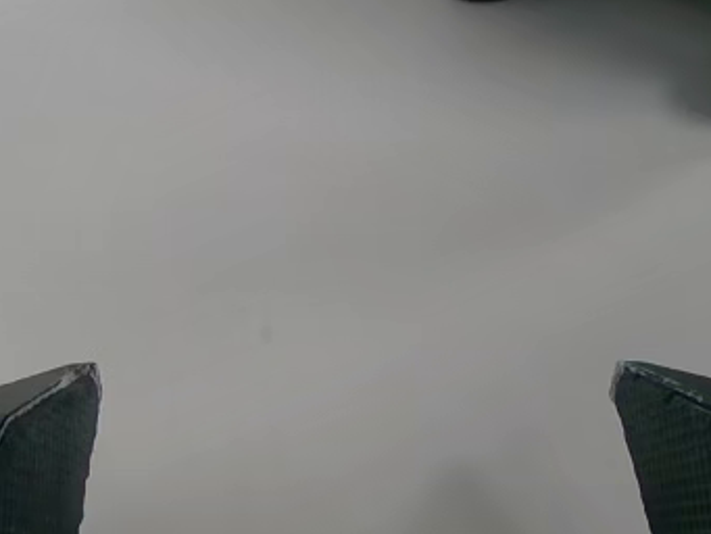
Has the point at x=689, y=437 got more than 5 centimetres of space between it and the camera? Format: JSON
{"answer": true}

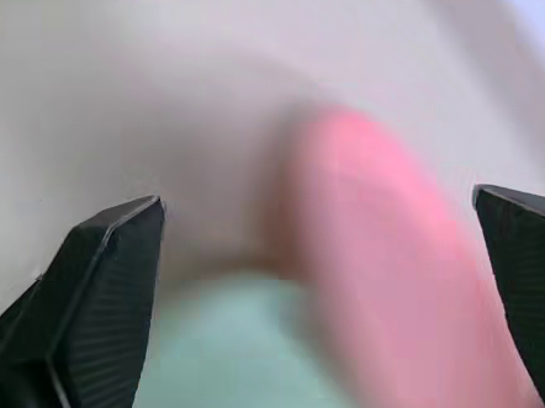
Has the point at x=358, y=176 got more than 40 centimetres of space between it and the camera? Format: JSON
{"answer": false}

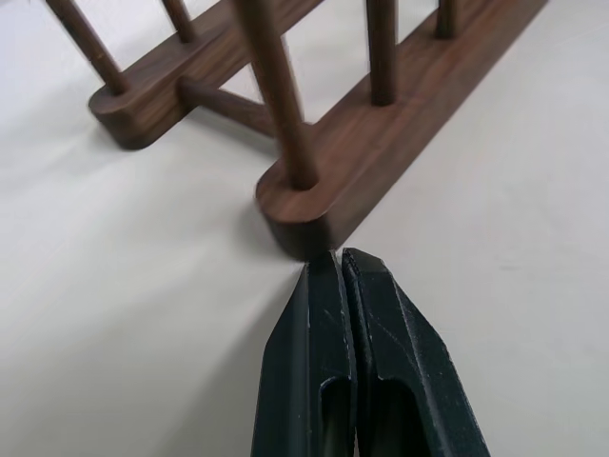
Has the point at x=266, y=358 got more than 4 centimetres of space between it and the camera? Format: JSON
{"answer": true}

